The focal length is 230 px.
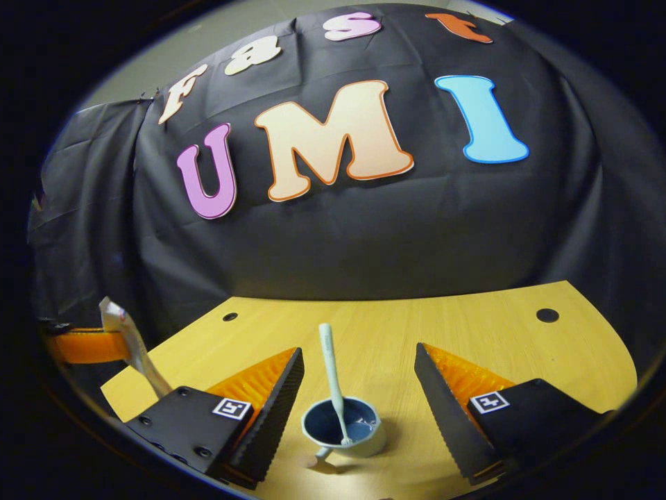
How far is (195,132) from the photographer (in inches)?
20.19

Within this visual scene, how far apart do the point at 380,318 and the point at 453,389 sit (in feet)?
1.361

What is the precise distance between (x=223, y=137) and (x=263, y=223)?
0.323 meters

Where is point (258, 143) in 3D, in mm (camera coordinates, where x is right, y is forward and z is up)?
(-208, 512, 322)

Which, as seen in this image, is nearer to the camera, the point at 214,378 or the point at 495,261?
the point at 214,378

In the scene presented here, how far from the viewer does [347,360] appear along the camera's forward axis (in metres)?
0.357

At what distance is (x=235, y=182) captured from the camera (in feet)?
1.802

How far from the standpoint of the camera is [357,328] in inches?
17.99

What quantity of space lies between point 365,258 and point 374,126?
36.8 centimetres

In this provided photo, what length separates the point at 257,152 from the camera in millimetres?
521

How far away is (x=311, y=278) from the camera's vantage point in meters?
0.617

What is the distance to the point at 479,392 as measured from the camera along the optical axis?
0.065 meters

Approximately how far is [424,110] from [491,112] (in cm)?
16.8

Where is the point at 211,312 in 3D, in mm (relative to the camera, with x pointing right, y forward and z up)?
(-454, 707, -255)

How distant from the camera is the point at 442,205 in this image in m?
0.443

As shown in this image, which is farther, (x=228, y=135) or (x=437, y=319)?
(x=228, y=135)

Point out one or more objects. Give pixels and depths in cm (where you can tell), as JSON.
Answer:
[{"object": "cup", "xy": [318, 430]}, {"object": "worktop", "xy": [504, 333], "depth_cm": 28.3}, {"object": "toothbrush", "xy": [332, 378]}]

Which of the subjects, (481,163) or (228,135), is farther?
(228,135)
